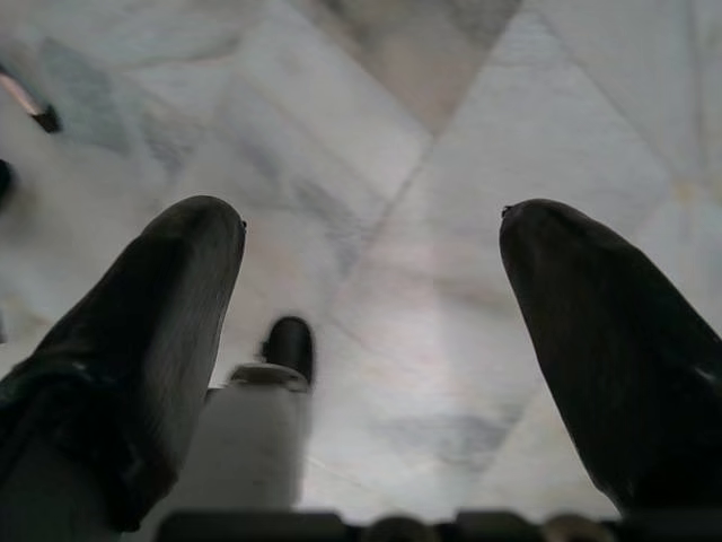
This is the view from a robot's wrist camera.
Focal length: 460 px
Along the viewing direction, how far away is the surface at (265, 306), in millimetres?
about 633mm
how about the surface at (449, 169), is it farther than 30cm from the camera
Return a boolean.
true
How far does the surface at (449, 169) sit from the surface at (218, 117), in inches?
about 12.7in
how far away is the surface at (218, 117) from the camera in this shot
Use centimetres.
about 62.4cm
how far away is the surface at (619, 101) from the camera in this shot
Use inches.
about 24.4in
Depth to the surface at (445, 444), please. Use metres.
about 0.633m
